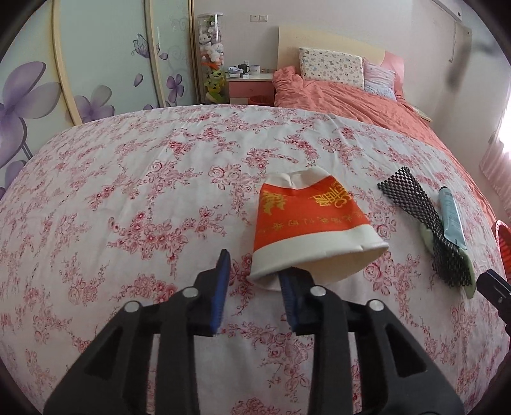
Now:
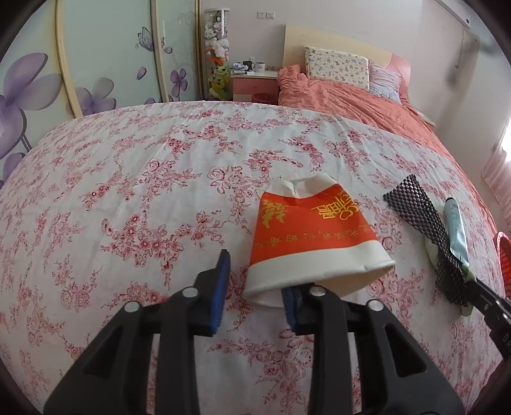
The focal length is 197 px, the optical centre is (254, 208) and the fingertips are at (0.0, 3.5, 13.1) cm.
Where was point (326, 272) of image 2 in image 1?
[326, 250]
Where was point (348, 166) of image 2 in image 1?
[342, 160]
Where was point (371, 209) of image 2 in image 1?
[365, 200]
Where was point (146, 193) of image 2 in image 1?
[150, 192]
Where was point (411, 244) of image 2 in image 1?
[405, 230]
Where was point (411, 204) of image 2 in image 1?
[405, 192]
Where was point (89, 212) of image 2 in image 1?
[95, 212]
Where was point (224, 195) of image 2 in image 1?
[224, 191]
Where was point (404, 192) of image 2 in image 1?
[398, 181]
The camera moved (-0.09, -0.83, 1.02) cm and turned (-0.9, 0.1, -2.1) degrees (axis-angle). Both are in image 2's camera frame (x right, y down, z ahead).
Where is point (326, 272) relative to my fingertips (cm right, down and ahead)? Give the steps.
Match in image 1: (326, 250)
Lens distortion: too large to triangulate
Estimated depth ≈ 8.1 cm
Right of the camera ≈ 3.3 cm
Down from the camera ≈ 2.9 cm
From the fingertips = (right, down, depth) - fingertips = (3.3, 2.9, 8.1) - (0.0, 3.5, 13.1) = (3.3, -0.6, -5.0) cm
If I closed now, would that point be between the fingertips? no
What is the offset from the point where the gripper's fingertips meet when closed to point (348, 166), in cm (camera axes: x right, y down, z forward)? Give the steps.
Match in image 1: (342, 160)
Lens distortion: too large to triangulate
Estimated depth ≈ 20.2 cm
Right of the camera ≈ 10.8 cm
Down from the camera ≈ -4.9 cm
From the fingertips = (right, down, depth) - fingertips = (10.8, -4.9, 20.2) - (0.0, 3.5, 13.1) = (10.8, -8.4, 7.1) cm
If I closed now, would that point be between the fingertips? no
